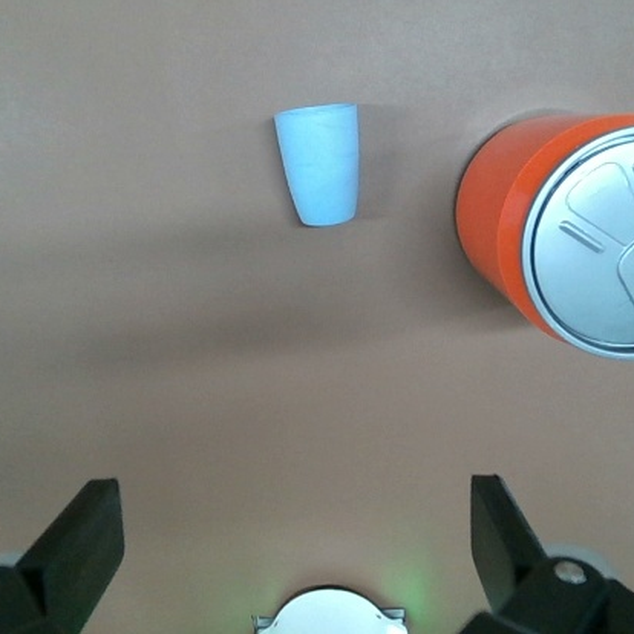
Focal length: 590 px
Which is nearer the fingertip pads, the can or the cup near (317, 135)? Answer in JSON.
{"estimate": "can"}
